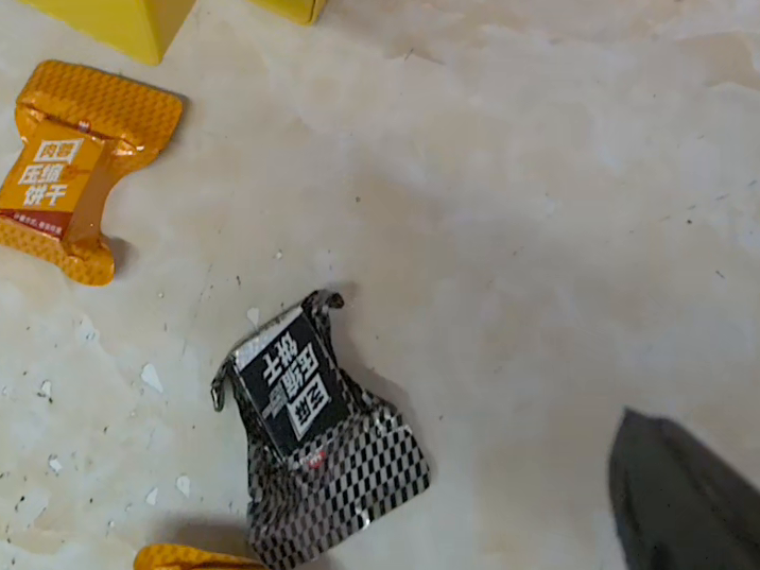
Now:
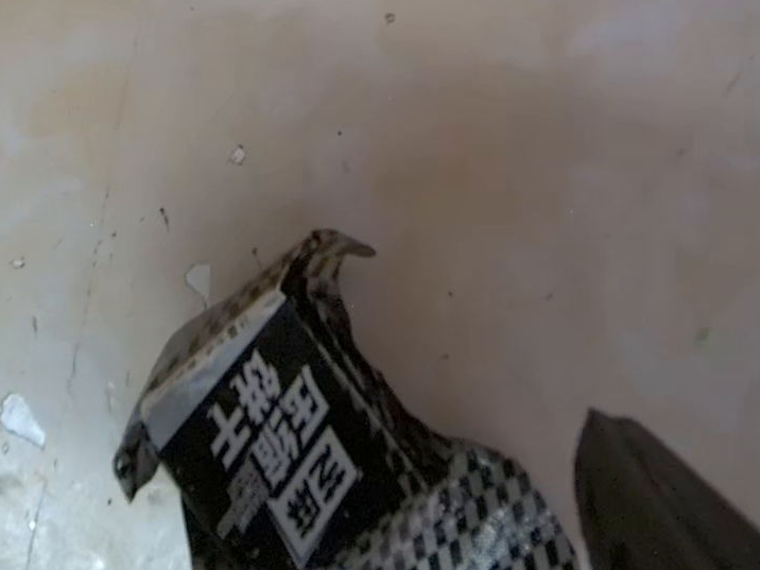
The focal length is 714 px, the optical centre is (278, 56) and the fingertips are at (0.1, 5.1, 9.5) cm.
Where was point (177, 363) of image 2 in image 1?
[243, 343]
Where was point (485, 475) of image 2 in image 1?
[390, 415]
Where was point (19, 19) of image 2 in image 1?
[176, 174]
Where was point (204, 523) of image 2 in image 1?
[256, 409]
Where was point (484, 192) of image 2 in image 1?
[397, 287]
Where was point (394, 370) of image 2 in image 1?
[349, 366]
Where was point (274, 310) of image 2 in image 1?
[297, 315]
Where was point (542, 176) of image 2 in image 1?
[425, 283]
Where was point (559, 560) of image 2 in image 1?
[421, 472]
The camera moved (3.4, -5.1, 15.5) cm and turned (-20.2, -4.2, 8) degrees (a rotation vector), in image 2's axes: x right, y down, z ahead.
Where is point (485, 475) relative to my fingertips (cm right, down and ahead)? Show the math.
Same point in image 1: (390, 415)
Lens distortion: small
Corrected for the turn = (390, 415) rotated by (20.2, 4.2, -8) degrees = (459, 121)
Parallax in y = 121 - 475 = -354 px
Pixels from centre = 121 - 56 = 65 px
Depth = (focal length * move down - pixels from centre * move ahead) / parallax = (714 * (-5.1) - 65 * 15.5) / (-354) = (-3641.4 - 1007.5) / (-354) = -4648.9 / (-354) = 13.1 cm
Right of the camera ≈ 3.8 cm
Down from the camera ≈ 7.2 cm
From the fingertips = (right, down, depth) - fingertips = (3.8, 7.2, 13.1) - (0.1, 5.1, 9.5) = (3.7, 2.1, 3.6) cm
Between the fingers? no
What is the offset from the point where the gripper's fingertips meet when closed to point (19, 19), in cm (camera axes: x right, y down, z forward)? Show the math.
Same point in image 1: (176, 174)
Lens distortion: small
Corrected for the turn = (176, 174) rotated by (20.2, 4.2, -8) degrees = (229, -70)
Parallax in x = 229 - 19 = 210 px
Pixels from centre = 229 - 278 = -49 px
Depth = (focal length * move right - pixels from centre * move ahead) / parallax = (714 * 3.4 - (-49) * 15.5) / 210 = (2427.6 - (-759.5)) / 210 = 3187.1 / 210 = 15.2 cm
Right of the camera = (x - centre x) * depth / focal length = (19 - 278) * 15.2 / 714 = -5.5 cm
Down from the camera = (y - centre y) * depth / focal length = (19 - 56) * 15.2 / 714 = -0.8 cm
From the fingertips = (right, down, depth) - fingertips = (-5.5, -0.8, 15.2) - (0.1, 5.1, 9.5) = (-5.6, -5.9, 5.7) cm
Between the fingers? no
